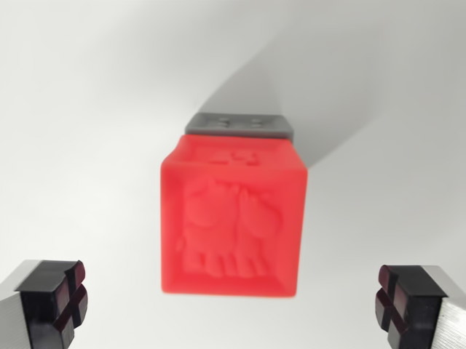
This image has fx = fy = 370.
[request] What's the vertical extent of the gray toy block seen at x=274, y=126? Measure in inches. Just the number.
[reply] 2.1
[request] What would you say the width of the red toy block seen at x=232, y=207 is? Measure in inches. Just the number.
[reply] 2.1
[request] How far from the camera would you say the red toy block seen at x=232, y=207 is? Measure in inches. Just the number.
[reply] 5.5
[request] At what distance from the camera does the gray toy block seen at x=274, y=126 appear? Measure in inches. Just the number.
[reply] 7.8
